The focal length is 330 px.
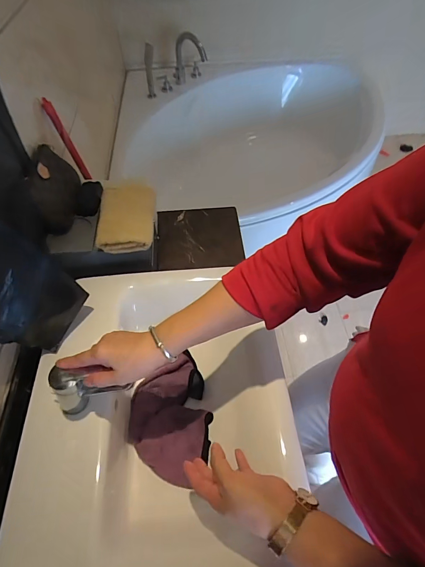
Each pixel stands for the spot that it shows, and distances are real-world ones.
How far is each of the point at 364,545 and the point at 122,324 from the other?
1.703ft

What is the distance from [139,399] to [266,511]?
361 millimetres

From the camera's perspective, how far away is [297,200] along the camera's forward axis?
137.5 centimetres

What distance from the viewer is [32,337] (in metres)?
0.549

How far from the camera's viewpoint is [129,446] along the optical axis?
0.616 metres

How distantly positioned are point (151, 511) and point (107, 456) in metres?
0.109

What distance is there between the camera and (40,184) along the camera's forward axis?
717 mm

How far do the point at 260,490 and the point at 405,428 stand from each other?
189 millimetres

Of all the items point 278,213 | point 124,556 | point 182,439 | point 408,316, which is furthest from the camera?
point 278,213

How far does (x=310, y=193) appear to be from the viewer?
1.409 m

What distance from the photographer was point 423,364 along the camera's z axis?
0.766 ft

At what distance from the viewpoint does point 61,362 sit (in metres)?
0.468

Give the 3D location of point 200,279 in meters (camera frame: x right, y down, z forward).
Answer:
(-0.027, -0.009, 0.731)

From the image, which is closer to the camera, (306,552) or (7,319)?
(306,552)

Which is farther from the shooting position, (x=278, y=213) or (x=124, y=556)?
(x=278, y=213)

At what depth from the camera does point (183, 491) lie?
21.85 inches

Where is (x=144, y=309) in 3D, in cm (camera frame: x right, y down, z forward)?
(-14.4, 5.6, 70.5)

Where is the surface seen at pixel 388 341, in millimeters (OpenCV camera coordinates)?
(147, 49, 277)

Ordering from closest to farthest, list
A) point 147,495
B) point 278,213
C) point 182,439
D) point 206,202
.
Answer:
point 147,495
point 182,439
point 278,213
point 206,202

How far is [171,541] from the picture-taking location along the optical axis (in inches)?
19.11

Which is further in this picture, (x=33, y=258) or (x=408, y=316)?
(x=33, y=258)

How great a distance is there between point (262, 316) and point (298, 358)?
3.491 feet

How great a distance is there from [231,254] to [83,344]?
449 mm
